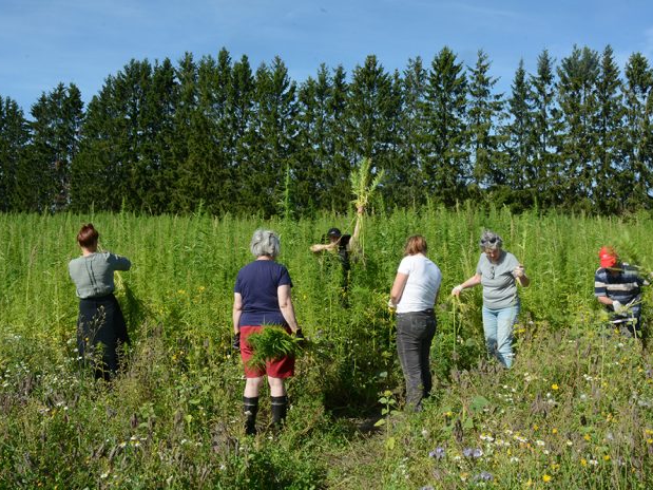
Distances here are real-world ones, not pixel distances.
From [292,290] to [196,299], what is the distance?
1033 mm

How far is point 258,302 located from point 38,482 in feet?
7.49

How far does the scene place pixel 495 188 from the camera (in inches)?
1459

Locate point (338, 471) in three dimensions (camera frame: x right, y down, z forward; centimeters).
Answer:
(8, 164, 439)

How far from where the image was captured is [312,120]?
121 feet

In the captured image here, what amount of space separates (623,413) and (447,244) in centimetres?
470

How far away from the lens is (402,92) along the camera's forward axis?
4135cm

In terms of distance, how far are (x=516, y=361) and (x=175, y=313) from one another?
11.6ft

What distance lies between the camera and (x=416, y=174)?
3594 cm

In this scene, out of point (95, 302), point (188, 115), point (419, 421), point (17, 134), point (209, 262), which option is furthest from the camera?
point (17, 134)

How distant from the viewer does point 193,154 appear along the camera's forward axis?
35.6 metres

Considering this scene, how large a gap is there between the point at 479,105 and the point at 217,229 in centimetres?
3201

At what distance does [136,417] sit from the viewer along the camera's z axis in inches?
132

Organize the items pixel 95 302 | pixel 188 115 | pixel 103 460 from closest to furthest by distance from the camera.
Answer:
pixel 103 460
pixel 95 302
pixel 188 115

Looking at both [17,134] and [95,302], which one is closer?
[95,302]

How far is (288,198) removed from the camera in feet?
23.4

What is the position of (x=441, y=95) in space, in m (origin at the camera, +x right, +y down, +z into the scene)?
(6.99, -9.08, 36.69)

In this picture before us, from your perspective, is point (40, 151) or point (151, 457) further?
point (40, 151)

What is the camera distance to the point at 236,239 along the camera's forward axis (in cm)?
907

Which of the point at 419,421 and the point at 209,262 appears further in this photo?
the point at 209,262

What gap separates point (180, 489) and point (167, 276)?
14.7ft

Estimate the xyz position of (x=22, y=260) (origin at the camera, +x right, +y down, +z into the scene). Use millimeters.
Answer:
(-4237, 213, 8525)

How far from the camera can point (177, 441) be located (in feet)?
11.3
